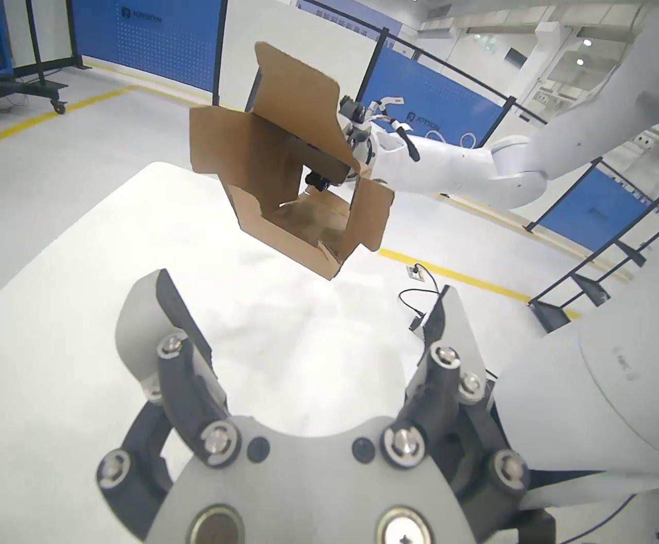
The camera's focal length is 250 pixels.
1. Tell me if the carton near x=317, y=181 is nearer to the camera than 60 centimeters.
yes
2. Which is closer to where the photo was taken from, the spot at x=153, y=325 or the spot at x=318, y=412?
spot at x=153, y=325
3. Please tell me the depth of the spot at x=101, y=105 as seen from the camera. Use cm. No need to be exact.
193
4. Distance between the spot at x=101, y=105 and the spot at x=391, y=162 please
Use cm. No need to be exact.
280
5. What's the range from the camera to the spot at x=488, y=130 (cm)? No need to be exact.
258
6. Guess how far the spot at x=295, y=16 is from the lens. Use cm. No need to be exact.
207
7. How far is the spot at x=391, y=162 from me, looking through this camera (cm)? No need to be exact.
36
